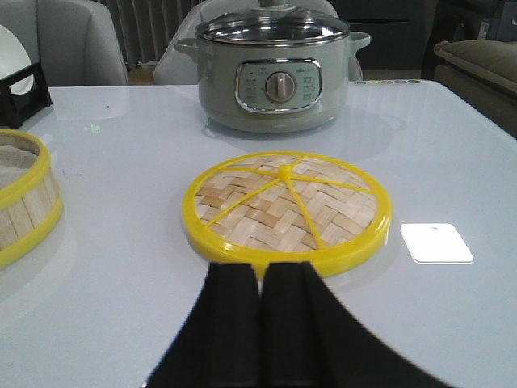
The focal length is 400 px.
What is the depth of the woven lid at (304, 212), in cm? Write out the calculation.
Actual size ≈ 21.0 cm
Opposite edges: (183, 214), (390, 212)
Size in the image = √((390 - 183)² + (214 - 212)²) = 207 px
Depth = focal length · actual size / size in the image = 400 · 21.0 / 207 = 40.6 cm
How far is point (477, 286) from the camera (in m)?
0.341
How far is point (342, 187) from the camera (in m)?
0.425
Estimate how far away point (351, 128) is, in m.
0.648
